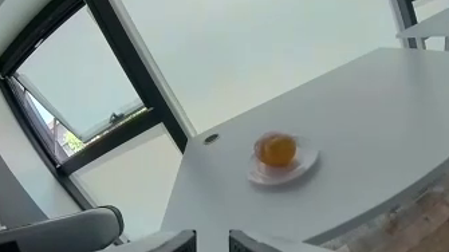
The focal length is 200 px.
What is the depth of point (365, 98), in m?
0.425
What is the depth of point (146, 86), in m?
1.018
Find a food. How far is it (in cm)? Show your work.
Position in the image: (275, 149)
Edges: (255, 146), (294, 153)
Apparent size = √((294 − 255)² + (153 − 146)²) = 40 px
Physical size ≈ 7.4 cm
Depth = focal length × physical size / apparent size = 200 × 7.4 / 40 = 37.0 cm
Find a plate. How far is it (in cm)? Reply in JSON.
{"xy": [263, 174], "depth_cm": 38.0}
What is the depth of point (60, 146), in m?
1.311
